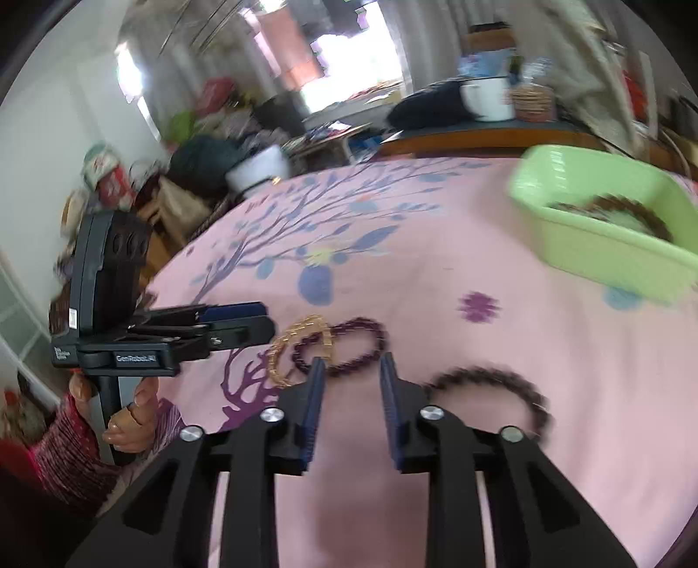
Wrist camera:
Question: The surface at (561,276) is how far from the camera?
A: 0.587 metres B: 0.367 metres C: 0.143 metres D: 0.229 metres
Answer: C

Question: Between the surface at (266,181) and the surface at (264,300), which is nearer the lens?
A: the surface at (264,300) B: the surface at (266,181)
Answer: A

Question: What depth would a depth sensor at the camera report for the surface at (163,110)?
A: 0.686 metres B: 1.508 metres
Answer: B

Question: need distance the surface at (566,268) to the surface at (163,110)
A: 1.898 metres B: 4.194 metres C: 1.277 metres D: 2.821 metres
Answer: D

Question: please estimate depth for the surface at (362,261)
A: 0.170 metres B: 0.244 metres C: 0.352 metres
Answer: B

